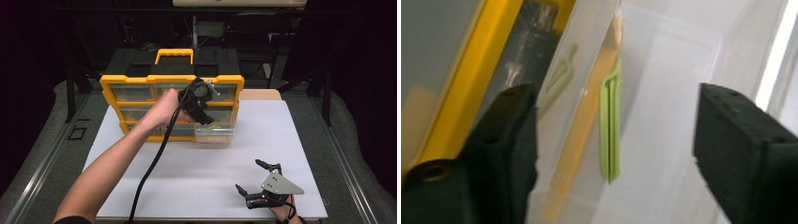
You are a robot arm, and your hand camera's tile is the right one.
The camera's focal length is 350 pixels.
I need to know: is the surface at 581,177 nearer the camera than the surface at 442,153 is?
A: Yes
B: No

B

Determine whether the surface at 476,90 is positioned farther from the camera than the surface at 656,208.
A: Yes
B: No

B

Which of the surface at 756,74 and the surface at 677,117 is at the front, depth-wise?
A: the surface at 677,117
B: the surface at 756,74

B

depth of the surface at 665,221
A: 0.887 m
B: 0.300 m
C: 1.525 m
D: 0.516 m

B

